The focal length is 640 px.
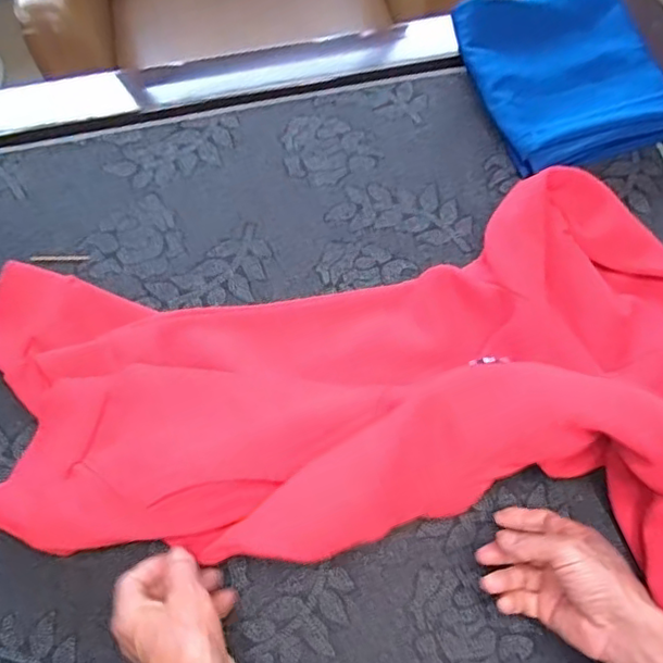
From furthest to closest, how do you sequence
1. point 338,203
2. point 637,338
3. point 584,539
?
point 338,203 > point 637,338 > point 584,539

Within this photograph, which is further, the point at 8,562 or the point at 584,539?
the point at 8,562

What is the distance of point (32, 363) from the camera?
1.912 feet

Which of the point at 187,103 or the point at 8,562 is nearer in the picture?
the point at 8,562

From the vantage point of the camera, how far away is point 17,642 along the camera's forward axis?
49.4 centimetres

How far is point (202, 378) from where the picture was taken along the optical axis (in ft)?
1.823

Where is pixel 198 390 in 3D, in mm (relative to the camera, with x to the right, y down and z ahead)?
(-112, 55, 549)

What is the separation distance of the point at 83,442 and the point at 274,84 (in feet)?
1.479

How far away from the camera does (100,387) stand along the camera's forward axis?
21.98 inches

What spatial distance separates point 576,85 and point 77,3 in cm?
73.3

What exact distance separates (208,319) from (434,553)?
0.291 m

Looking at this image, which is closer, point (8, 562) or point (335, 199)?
point (8, 562)

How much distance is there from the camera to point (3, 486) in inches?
20.66

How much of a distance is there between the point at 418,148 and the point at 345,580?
455 millimetres

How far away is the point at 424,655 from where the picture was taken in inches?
18.80

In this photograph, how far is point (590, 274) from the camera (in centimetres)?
58.3

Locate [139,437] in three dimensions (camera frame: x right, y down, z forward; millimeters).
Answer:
(-156, 90, 525)

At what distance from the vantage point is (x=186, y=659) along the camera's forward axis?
1.292 feet

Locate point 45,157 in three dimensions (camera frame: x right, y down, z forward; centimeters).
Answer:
(-29.2, -17.1, 71.2)

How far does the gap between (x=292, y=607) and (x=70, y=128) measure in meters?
0.545

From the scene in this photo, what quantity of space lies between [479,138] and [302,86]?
0.666 ft

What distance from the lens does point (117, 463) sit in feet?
1.686

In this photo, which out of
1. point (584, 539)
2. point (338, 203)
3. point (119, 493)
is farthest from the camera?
point (338, 203)
